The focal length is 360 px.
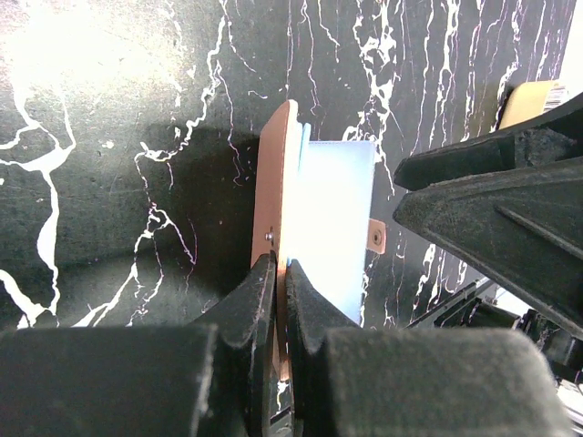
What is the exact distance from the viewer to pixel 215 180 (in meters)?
0.191

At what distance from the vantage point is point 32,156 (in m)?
0.135

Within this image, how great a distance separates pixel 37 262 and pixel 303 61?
173mm

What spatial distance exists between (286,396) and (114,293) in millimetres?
170

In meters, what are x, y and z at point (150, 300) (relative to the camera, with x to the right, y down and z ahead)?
(-0.069, 0.041, 0.182)

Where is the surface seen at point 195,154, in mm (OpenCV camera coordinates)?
(-45, -34, 180)

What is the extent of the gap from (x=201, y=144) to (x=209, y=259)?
6.3 centimetres

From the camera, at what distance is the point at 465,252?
130 mm

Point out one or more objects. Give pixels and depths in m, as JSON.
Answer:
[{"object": "card holder", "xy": [276, 174], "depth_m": 0.132}]

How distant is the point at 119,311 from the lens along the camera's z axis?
6.77 inches

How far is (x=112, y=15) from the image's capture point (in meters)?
0.142

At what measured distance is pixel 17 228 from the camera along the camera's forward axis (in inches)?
5.40

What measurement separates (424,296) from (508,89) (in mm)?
279

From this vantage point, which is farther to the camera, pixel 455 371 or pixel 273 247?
pixel 273 247

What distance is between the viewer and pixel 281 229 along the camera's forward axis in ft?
0.413

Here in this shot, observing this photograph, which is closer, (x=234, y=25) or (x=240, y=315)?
(x=240, y=315)

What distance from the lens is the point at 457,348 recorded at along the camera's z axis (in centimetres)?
3.3

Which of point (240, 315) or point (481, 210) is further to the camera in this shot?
point (481, 210)
